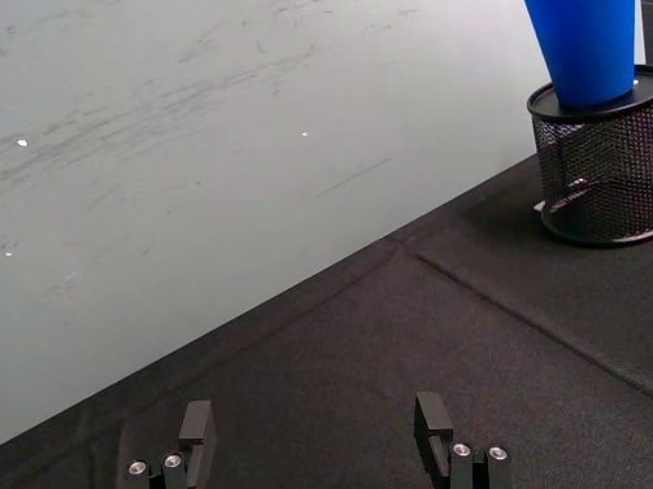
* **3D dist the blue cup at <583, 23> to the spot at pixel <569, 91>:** 45 mm
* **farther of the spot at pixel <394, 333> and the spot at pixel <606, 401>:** the spot at pixel <394, 333>
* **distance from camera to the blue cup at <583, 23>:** 300 mm
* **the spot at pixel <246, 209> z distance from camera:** 684 mm
